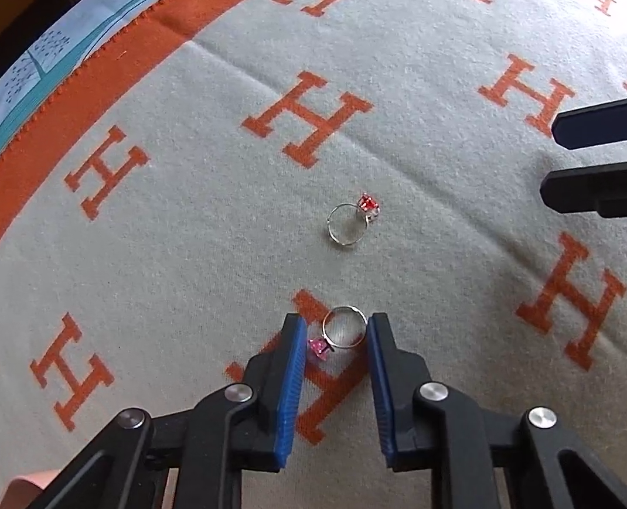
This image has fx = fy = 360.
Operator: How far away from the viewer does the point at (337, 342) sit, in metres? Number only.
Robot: 0.131
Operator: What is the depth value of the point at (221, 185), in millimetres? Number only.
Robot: 156
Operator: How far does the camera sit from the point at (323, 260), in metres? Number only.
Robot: 0.141
